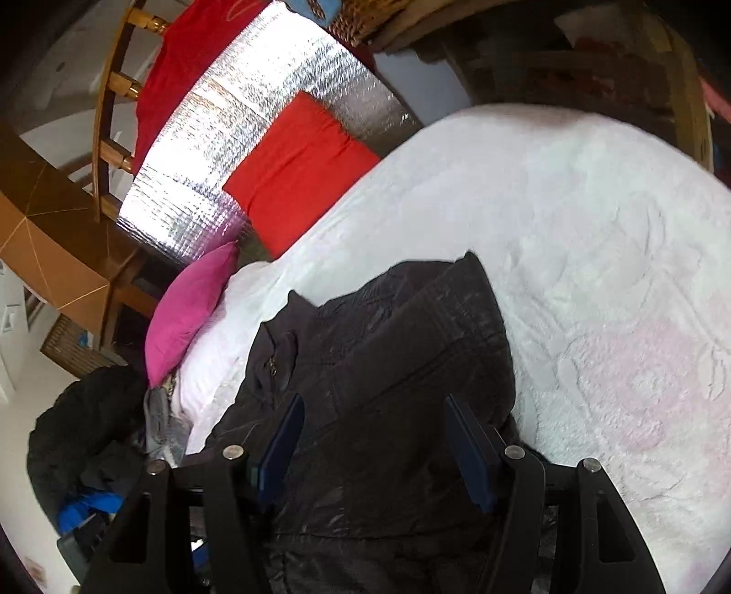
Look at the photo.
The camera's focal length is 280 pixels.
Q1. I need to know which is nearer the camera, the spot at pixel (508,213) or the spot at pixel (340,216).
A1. The spot at pixel (508,213).

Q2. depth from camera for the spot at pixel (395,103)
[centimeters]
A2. 68.1 cm.

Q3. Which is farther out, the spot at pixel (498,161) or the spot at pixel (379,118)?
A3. The spot at pixel (379,118).

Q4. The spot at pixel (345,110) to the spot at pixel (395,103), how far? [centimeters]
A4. 16.0 cm.

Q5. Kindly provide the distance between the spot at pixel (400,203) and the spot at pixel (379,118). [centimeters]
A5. 54.9 cm.

